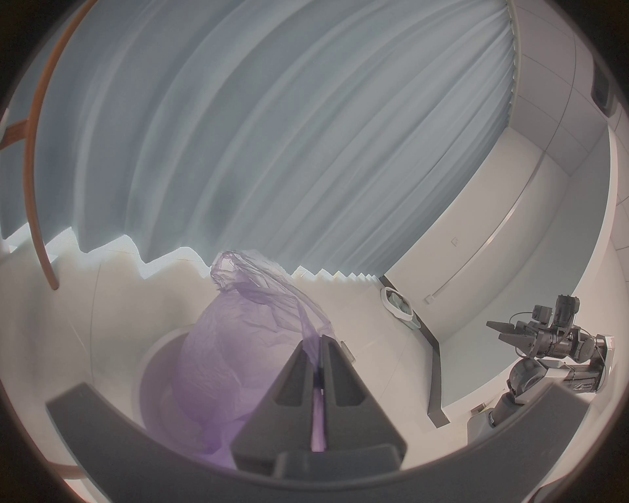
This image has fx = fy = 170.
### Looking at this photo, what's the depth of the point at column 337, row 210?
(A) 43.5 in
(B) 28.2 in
B

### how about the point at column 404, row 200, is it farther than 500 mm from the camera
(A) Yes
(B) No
A

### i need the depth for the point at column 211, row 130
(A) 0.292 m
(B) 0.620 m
A

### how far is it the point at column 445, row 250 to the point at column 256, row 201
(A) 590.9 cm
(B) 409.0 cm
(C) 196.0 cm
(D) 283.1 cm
C

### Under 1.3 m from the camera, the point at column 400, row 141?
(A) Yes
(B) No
A

